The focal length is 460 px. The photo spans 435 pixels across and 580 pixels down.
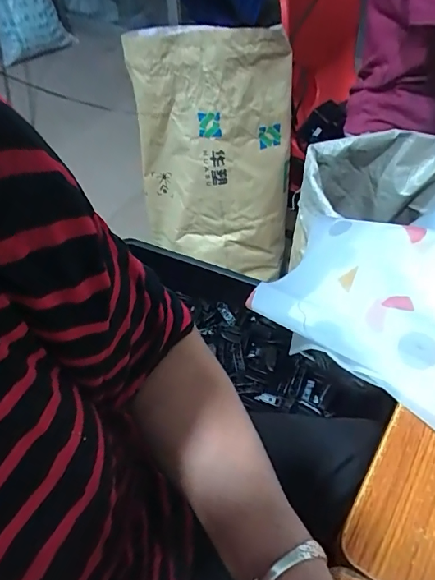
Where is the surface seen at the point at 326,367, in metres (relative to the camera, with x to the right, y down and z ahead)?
(0.192, 0.137, 0.805)

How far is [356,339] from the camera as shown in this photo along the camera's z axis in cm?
41.5

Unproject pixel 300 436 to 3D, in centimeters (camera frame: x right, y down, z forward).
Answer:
(9.3, 16.4, 51.3)

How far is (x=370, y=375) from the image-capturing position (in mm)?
408

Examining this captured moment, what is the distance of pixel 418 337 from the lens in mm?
385

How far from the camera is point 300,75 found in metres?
1.023

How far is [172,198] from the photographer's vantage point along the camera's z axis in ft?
3.036

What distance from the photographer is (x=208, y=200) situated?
870mm

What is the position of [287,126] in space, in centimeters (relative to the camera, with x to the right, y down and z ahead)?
(13.0, -30.4, 84.9)

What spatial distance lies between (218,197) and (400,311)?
1.717ft

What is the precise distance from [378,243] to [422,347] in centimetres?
13.6

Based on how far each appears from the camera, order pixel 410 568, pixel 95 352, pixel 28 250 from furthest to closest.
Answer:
pixel 410 568 > pixel 95 352 > pixel 28 250

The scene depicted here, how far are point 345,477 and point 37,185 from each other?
0.406 metres

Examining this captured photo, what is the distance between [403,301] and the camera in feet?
1.367

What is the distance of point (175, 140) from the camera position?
849mm

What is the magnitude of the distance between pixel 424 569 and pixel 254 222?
0.683m

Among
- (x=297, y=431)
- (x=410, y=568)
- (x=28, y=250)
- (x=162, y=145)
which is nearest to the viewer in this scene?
(x=28, y=250)

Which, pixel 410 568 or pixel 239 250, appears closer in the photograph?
pixel 410 568

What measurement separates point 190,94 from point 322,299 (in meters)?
0.488

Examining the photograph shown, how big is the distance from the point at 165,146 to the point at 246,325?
37.8 centimetres

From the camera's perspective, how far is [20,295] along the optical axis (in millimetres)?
221

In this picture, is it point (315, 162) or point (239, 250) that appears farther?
point (239, 250)

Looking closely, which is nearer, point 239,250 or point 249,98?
point 249,98
